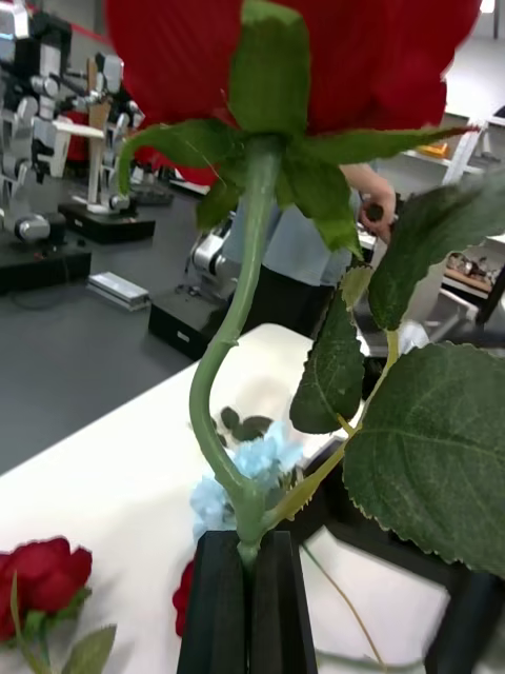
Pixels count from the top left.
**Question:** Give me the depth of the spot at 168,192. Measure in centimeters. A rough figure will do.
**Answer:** 547

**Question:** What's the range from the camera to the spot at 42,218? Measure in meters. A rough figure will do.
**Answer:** 2.66

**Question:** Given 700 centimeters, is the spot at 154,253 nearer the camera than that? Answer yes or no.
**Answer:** Yes.

